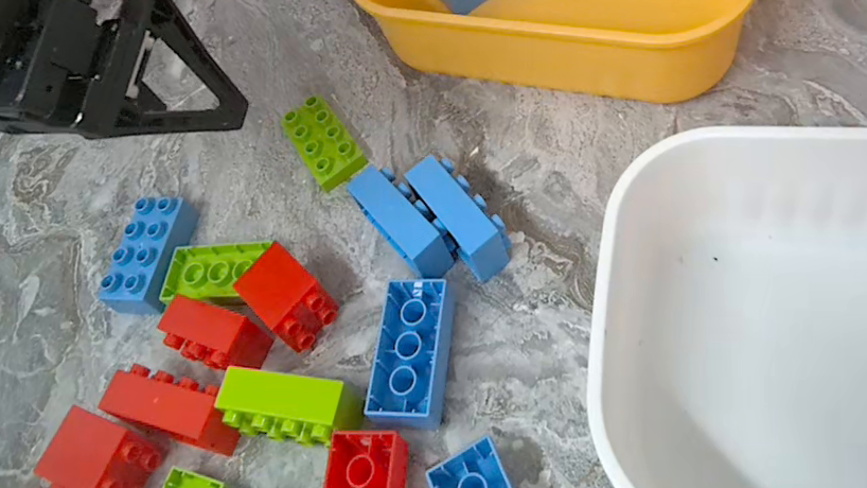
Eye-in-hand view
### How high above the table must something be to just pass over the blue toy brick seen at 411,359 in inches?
0.9

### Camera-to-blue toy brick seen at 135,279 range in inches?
15.8

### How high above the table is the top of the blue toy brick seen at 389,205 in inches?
1.2

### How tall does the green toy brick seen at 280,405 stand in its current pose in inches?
1.2

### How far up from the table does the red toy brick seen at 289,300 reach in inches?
1.3

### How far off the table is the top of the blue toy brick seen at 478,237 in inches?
1.2

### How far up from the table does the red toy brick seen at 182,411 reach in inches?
1.2

